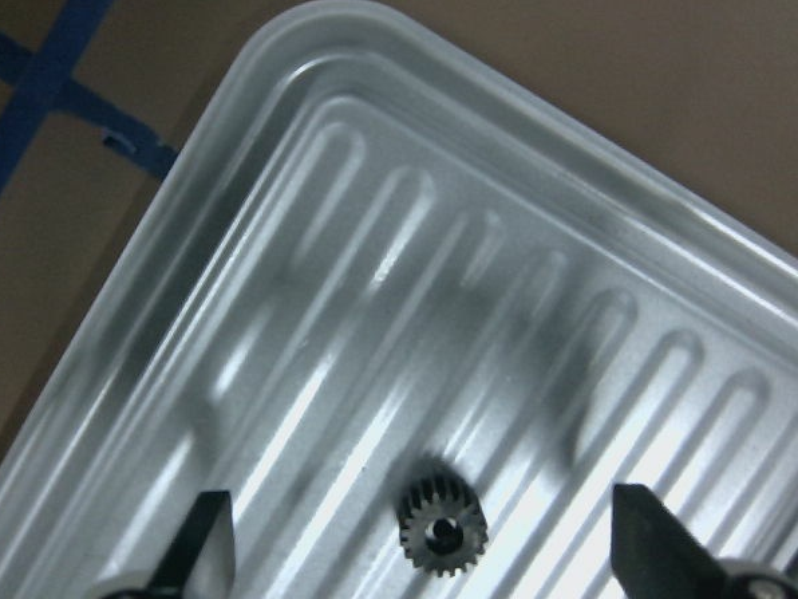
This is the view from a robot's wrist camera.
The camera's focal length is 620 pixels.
Query: Give me the in-plane correction for aiming the gripper at the toothed twin gear. Answer in a sentence.
Result: Pointing the fingers straight at the toothed twin gear calls for a shift of 5 millimeters to the right and 1 millimeter down.
